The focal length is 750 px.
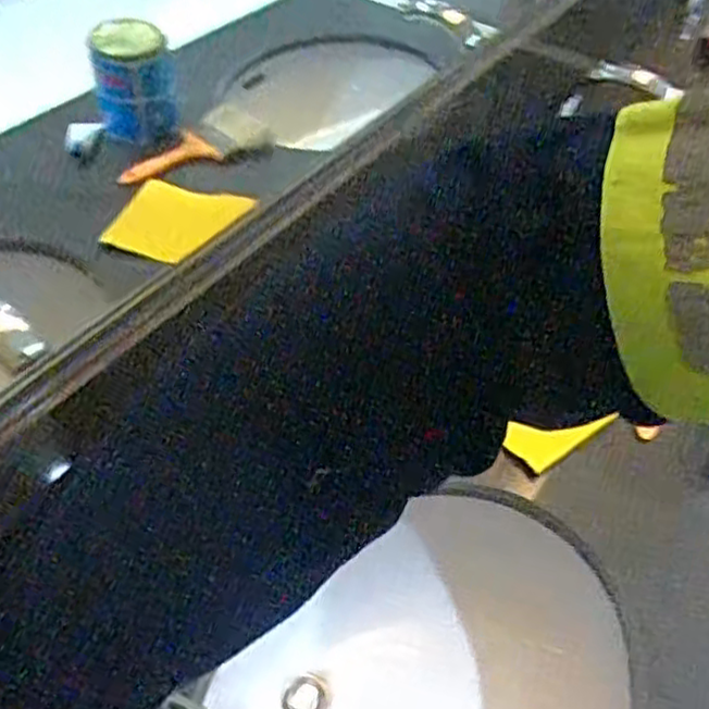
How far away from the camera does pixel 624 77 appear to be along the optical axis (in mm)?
1017

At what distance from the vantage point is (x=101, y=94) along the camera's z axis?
1.04m

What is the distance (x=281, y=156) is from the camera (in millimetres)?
1096

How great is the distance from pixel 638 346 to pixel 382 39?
1.22 metres

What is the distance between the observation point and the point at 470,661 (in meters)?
0.77

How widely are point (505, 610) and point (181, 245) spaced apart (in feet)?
1.85

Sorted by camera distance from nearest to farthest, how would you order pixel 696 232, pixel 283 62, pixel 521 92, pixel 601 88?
pixel 696 232, pixel 601 88, pixel 521 92, pixel 283 62

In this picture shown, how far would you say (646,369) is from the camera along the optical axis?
195mm

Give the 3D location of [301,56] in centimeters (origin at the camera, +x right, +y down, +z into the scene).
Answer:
(-9.2, -52.2, 136.0)

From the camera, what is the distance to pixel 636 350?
19.4 cm

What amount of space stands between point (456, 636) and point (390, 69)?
99.7cm

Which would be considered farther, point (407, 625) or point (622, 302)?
point (407, 625)

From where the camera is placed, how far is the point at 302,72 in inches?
55.04

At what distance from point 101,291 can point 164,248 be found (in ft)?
0.33

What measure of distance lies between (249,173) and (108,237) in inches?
10.08

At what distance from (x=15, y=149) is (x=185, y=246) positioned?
0.881ft

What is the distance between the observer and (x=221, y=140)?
1.07m

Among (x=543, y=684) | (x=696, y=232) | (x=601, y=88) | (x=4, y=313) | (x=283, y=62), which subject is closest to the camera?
(x=696, y=232)

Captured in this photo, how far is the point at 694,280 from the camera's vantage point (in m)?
0.18

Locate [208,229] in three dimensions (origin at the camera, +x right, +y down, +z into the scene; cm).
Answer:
(-17.6, -14.9, 92.3)

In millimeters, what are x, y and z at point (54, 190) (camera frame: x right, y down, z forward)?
(-397, -215, 1024)

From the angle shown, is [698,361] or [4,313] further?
[4,313]
